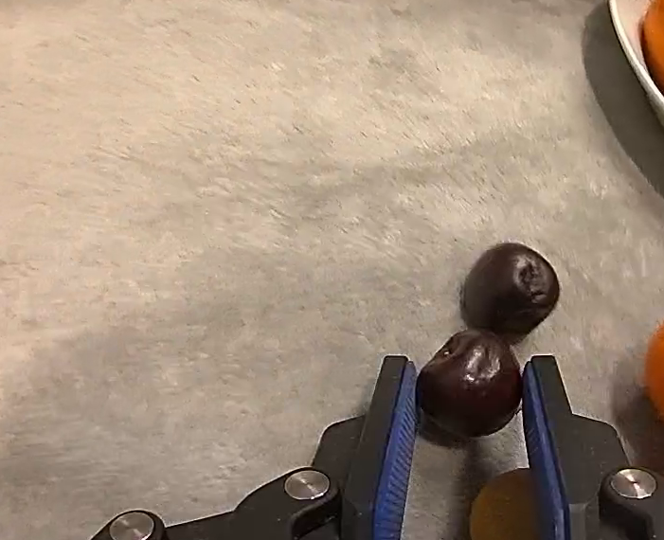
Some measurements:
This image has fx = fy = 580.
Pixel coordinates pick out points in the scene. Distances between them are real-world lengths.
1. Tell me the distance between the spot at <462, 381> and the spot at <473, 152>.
8.5 cm
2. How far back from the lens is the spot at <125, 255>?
13.6 cm
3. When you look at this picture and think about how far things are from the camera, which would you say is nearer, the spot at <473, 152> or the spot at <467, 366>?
The spot at <467, 366>
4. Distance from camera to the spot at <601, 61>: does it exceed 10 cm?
Yes
